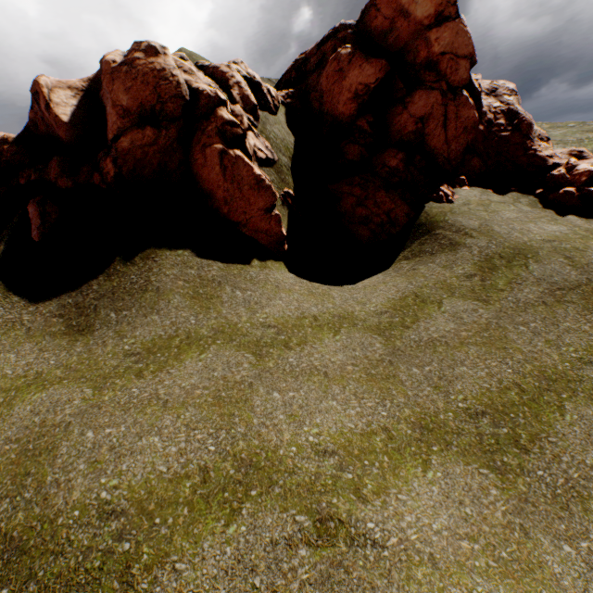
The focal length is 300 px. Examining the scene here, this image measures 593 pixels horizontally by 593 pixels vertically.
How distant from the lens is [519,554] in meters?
3.98

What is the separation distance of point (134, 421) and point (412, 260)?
9113 mm

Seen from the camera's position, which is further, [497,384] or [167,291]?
[167,291]

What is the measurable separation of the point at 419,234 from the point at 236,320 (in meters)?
7.52

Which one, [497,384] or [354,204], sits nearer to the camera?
[497,384]

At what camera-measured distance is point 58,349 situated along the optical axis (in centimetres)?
667

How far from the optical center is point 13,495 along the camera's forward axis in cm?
421

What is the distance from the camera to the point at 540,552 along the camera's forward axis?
4020 mm

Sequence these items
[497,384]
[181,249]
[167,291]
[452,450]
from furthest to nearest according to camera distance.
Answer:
1. [181,249]
2. [167,291]
3. [497,384]
4. [452,450]

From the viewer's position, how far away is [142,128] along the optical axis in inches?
328

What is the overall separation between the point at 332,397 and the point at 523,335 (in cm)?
488

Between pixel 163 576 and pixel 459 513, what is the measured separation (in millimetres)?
4012

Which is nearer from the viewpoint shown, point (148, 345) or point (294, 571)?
point (294, 571)

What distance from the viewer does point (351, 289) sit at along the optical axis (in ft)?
30.6

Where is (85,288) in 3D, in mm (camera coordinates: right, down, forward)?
(-5388, -201, 7578)

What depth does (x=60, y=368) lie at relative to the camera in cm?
629

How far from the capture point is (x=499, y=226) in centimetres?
998

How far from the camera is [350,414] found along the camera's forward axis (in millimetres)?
5449

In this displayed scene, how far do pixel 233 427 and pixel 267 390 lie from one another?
94 cm

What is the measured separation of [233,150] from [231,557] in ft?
30.5

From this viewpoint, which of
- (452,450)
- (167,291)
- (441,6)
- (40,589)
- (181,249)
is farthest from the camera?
(441,6)

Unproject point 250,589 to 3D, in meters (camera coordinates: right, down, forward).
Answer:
(-0.53, 3.37, 3.41)

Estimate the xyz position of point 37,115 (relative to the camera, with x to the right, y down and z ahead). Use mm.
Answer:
(-8734, -6109, 10000)
